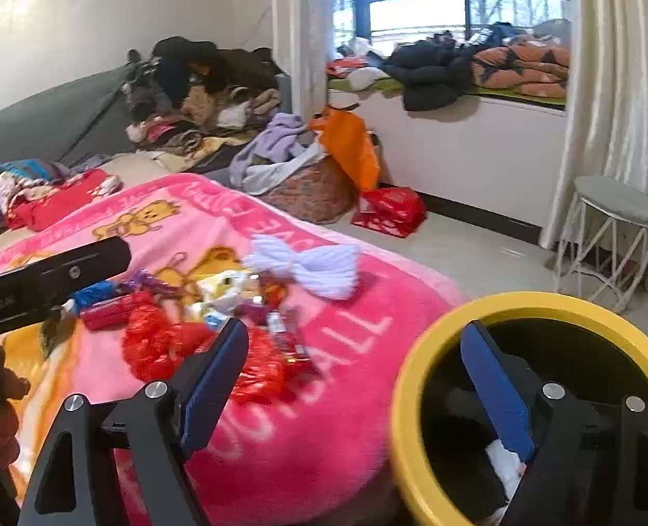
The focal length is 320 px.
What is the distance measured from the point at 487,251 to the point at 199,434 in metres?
1.420

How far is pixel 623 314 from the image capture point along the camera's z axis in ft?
2.542

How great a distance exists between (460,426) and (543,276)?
1152mm

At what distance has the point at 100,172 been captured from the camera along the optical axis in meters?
1.120

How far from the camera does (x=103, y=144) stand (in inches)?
63.42

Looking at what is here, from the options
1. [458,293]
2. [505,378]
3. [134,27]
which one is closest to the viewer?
[505,378]

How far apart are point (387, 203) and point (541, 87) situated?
35.52 inches

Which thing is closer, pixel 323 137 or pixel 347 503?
pixel 347 503

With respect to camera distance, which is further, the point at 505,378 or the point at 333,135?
the point at 333,135

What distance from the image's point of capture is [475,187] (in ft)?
4.502

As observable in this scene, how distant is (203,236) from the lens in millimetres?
463

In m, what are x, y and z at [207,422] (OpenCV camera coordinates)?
(-0.034, 0.046, 0.079)

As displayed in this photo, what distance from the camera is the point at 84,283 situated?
12.2cm

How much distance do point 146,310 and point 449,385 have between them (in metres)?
0.266

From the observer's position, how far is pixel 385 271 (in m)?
0.365

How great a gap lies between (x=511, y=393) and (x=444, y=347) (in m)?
0.182

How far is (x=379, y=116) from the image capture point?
5.201 ft

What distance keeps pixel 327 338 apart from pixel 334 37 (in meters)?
2.276

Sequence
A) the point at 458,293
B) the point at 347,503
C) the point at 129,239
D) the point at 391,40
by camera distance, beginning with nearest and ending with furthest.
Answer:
the point at 347,503 → the point at 458,293 → the point at 129,239 → the point at 391,40

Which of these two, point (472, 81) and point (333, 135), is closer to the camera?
point (472, 81)

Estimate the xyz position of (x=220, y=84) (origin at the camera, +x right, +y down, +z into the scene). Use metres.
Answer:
(-0.588, -0.952, 1.482)

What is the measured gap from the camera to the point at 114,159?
1.569 metres

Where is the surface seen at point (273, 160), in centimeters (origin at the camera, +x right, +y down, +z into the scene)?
(-24.9, -48.3, 146.0)
